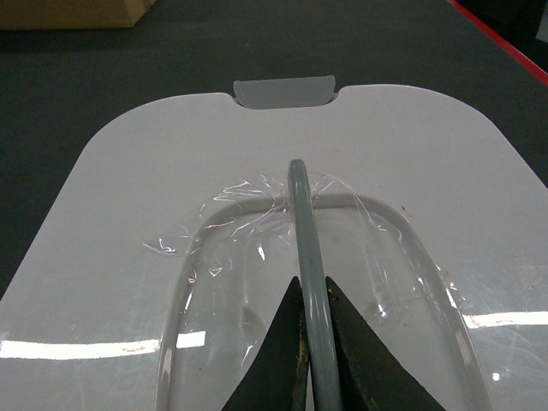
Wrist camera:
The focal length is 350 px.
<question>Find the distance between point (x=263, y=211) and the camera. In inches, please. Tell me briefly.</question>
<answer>It's about 6.0 in away.</answer>
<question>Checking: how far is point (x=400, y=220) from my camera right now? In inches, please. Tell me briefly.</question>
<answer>5.7 in or so.</answer>
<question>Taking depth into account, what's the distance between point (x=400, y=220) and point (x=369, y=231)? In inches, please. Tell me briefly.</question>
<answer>~0.6 in</answer>
